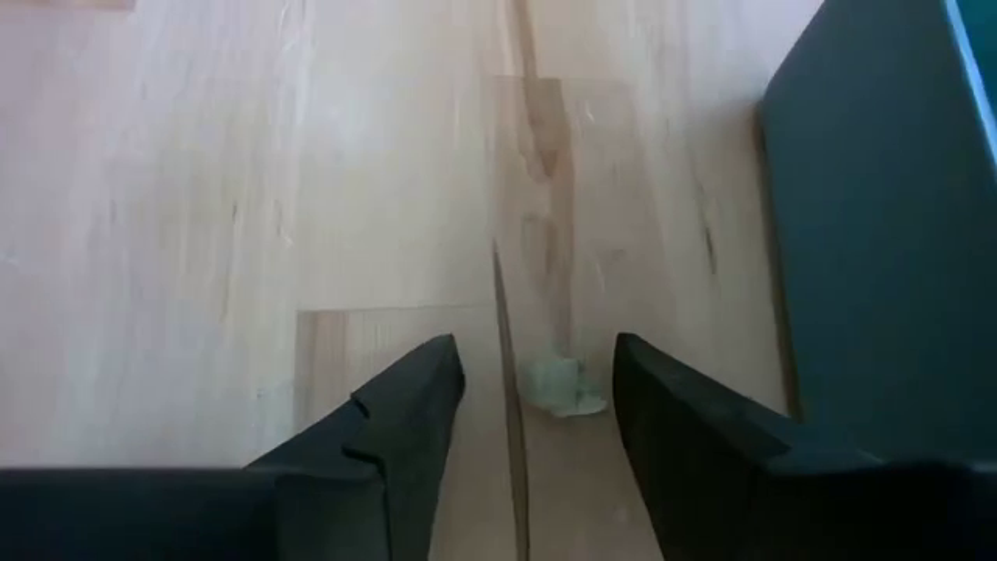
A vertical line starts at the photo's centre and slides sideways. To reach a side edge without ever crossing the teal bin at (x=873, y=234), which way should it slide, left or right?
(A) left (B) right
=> A
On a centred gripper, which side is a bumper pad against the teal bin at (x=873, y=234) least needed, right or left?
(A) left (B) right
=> A
